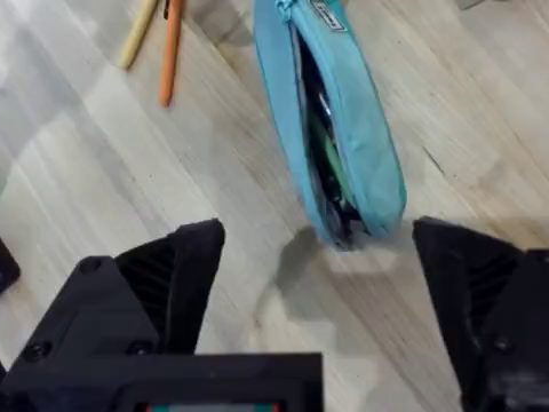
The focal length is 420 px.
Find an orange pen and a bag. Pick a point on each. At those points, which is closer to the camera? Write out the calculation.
Orange pen: pixel (165, 97), depth ≈ 39.1 cm
Bag: pixel (315, 62), depth ≈ 29.6 cm
Depths: 29.6 < 39.1
Closer: bag
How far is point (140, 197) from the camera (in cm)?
39.7
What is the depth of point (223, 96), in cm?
38.9
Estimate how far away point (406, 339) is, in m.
0.356
